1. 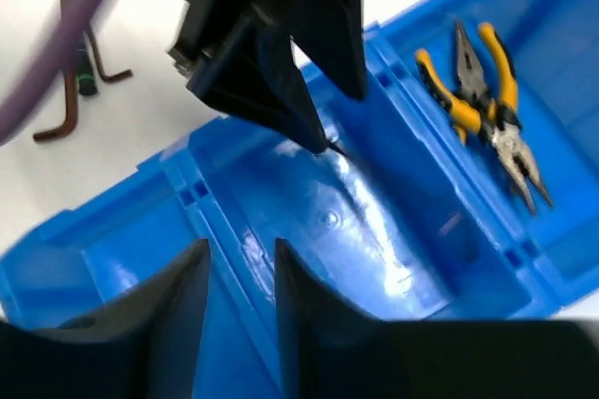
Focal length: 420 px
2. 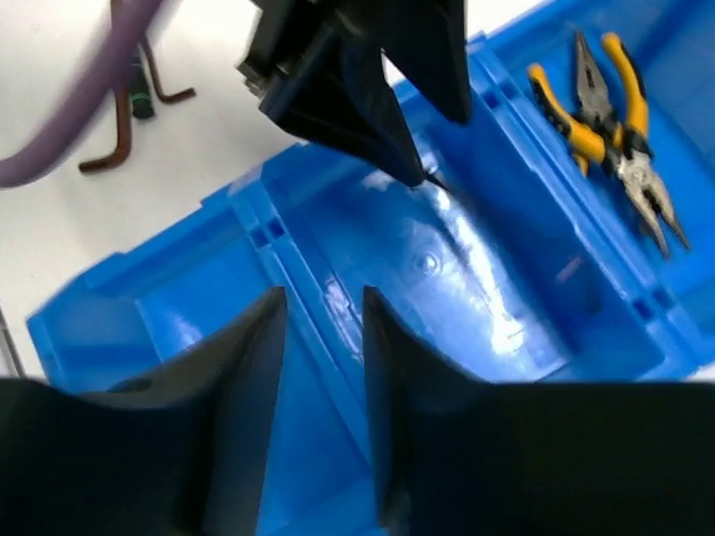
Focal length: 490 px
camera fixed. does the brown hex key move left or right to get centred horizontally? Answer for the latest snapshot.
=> Right.
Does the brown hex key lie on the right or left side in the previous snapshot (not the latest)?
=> Left.
